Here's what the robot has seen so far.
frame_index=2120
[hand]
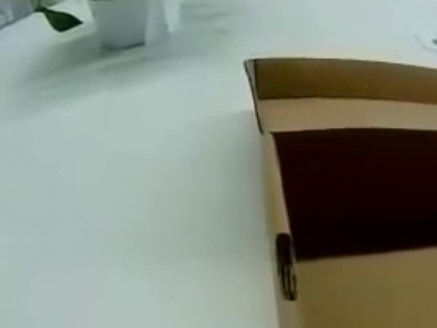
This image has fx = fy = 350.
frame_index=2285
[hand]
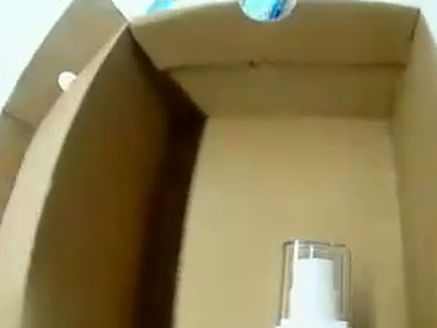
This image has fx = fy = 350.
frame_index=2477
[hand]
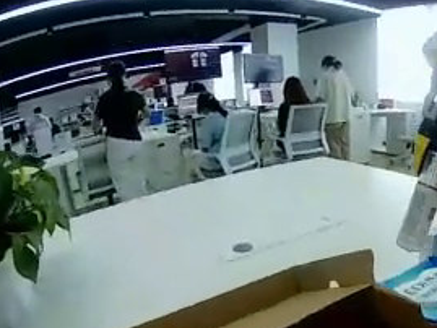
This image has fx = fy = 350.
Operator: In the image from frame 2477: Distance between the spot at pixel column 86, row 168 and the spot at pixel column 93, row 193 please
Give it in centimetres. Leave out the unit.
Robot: 24.5
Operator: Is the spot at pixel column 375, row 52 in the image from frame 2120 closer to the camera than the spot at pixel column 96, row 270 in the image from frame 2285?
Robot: No
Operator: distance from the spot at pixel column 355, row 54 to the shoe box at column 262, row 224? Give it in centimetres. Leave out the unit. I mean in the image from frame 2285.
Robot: 10.9
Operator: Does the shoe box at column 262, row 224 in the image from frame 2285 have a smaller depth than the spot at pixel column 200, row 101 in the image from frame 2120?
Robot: Yes
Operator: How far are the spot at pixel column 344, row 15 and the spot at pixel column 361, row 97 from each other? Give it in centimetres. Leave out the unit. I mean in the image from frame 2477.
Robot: 157.4
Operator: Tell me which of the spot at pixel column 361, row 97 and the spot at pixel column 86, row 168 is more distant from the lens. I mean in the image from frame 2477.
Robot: spot at pixel column 361, row 97
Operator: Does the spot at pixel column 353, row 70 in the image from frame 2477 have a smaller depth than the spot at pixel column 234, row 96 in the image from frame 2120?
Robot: No
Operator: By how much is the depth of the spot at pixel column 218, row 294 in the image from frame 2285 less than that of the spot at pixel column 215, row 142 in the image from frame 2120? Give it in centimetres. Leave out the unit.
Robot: 14.2
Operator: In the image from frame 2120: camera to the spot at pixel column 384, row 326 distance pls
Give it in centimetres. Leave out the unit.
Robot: 17.2
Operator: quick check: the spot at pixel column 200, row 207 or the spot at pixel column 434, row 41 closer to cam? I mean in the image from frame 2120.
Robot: spot at pixel column 200, row 207
